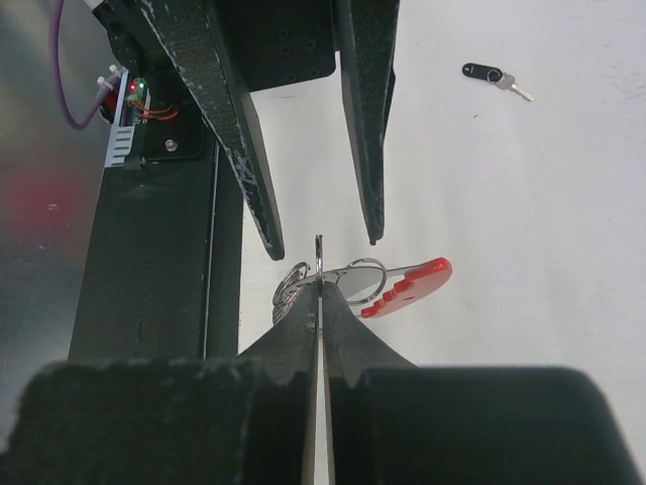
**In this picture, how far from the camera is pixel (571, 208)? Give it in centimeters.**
Its depth is about 41.7cm.

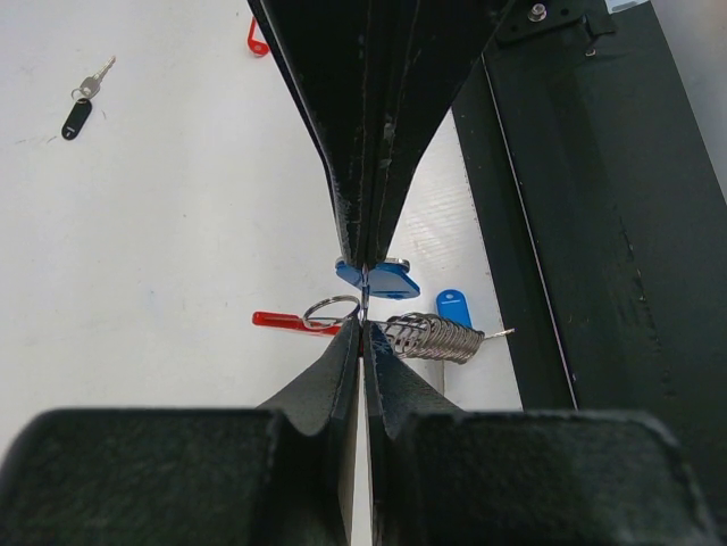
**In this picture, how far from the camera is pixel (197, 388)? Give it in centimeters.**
Its depth is about 38.1cm.

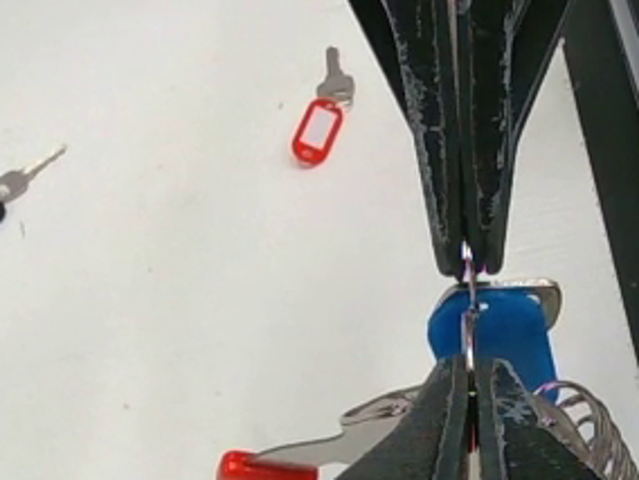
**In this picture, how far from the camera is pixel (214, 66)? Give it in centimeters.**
Its depth is about 62.1cm.

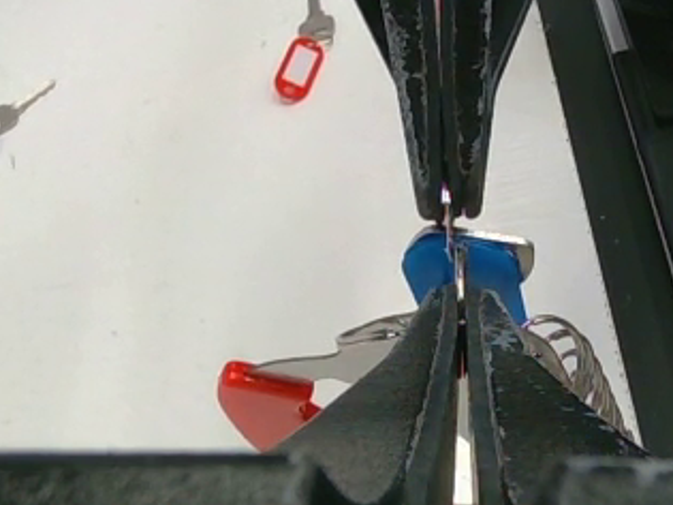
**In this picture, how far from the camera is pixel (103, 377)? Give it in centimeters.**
Its depth is about 45.8cm.

